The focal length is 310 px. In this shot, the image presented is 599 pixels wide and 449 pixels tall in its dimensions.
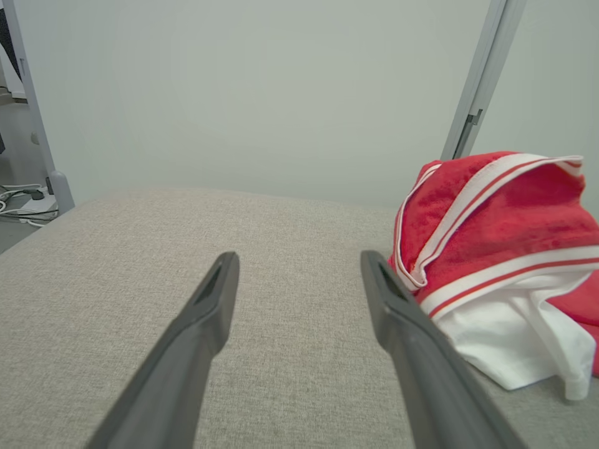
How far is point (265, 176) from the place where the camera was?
0.773m

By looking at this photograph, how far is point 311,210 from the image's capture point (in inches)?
17.50

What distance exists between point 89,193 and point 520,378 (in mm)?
975

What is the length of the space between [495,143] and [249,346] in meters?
0.745

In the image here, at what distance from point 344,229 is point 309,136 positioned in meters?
0.392

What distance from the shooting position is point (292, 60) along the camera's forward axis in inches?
25.62

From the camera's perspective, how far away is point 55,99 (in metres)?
0.714

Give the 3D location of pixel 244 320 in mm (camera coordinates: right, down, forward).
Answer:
(-44, 78, 244)

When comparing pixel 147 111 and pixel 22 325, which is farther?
pixel 147 111

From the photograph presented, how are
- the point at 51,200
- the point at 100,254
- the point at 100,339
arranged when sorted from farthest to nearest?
the point at 51,200, the point at 100,254, the point at 100,339

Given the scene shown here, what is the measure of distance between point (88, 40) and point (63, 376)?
0.729 meters

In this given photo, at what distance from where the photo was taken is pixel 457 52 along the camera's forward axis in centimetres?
62.2

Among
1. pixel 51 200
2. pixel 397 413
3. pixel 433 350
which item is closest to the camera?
pixel 433 350

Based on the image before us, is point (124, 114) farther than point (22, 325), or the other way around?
point (124, 114)

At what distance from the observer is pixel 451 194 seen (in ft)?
0.781

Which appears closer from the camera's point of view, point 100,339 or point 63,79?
point 100,339

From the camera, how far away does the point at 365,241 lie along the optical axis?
1.205 ft

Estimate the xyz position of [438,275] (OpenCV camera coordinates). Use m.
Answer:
(0.108, 0.040, 0.233)

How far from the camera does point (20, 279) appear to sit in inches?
10.84

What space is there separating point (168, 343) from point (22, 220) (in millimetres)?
1362

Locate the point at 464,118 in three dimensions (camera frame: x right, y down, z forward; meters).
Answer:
(0.372, -0.240, 0.684)

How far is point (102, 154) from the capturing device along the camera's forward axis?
2.536 feet

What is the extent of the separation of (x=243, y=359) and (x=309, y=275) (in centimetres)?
10.8
